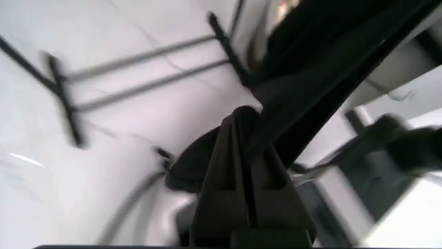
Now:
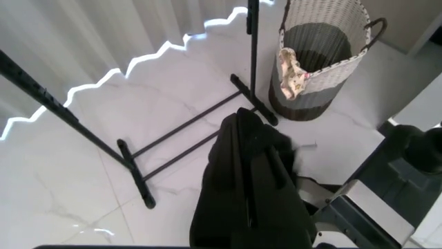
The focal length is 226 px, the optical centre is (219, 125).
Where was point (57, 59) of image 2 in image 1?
out of view
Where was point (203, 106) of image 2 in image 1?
[168, 41]
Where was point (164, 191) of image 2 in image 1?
[100, 132]
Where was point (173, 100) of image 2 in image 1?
[132, 24]
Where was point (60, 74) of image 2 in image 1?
out of view
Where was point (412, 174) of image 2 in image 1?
[388, 170]
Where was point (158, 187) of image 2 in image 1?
[93, 125]
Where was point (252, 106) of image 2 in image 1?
[225, 57]
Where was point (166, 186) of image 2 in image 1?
[103, 126]
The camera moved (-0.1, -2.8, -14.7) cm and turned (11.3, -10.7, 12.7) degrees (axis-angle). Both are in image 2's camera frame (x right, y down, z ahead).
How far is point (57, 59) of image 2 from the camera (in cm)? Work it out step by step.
In image 1: out of view, so can't triangulate
Depth by eye ≈ 114.1 cm
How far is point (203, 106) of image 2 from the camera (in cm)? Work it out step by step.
In image 1: (168, 41)
Lens distortion: small
Without the rotation = (168, 41) rotated by (-11.3, 10.7, -12.7) degrees = (201, 98)
Disparity in y = 98 - 106 = -8 px, too small to triangulate
Depth by eye ≈ 126.5 cm
